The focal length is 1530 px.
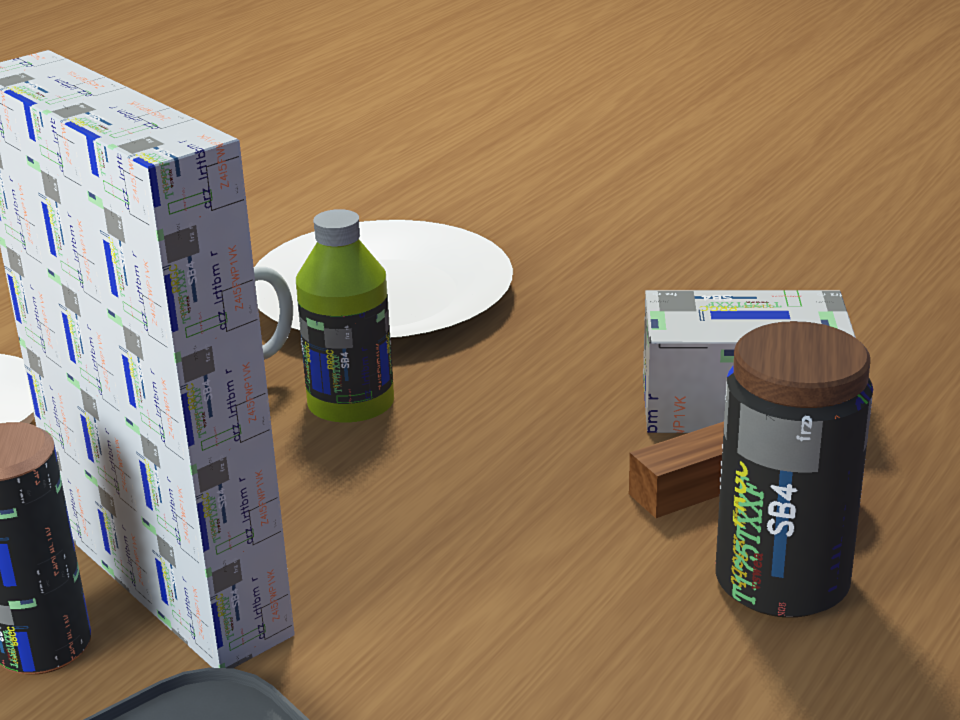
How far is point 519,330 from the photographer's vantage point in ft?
3.803

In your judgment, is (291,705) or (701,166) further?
(701,166)

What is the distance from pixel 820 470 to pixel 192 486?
0.324 meters

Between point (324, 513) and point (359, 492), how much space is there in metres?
0.030

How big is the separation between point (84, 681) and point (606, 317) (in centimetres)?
50.9

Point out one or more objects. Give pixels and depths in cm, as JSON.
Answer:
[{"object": "block", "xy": [677, 471], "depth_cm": 93.5}, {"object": "jar", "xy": [792, 467], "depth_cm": 80.2}]

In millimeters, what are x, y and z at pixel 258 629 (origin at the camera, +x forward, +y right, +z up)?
(834, -121, -147)

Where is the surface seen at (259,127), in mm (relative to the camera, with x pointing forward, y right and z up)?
(1548, -223, 235)

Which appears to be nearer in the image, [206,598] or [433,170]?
[206,598]

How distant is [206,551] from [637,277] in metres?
0.543

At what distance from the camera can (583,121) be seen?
153.8cm

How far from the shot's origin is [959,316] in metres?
1.159

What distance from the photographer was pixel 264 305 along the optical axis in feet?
3.830

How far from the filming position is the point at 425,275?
1236 mm

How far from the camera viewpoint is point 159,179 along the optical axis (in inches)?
27.11

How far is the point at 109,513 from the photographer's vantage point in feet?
2.861

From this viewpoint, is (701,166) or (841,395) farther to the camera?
(701,166)

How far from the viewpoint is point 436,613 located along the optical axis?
2.852 feet
